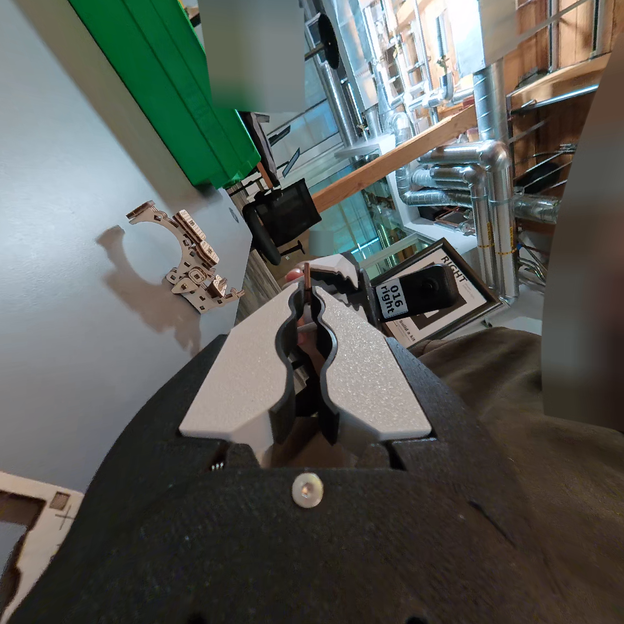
Input: From where this photo was taken, how far away is point (166, 558) in centimeters?
Output: 4.2 centimeters.
Input: From where this photo was taken, how far away is the thin brown strip at pixel (306, 280) in centimeters?
Output: 13.6 centimeters.
Input: From where this photo was taken, how far away is the half-built wooden model at pixel (189, 256) in centimeters?
Output: 19.2 centimeters.
Input: From where this photo was taken, how far away is point (196, 56) in centimeters?
Output: 30.1 centimeters.
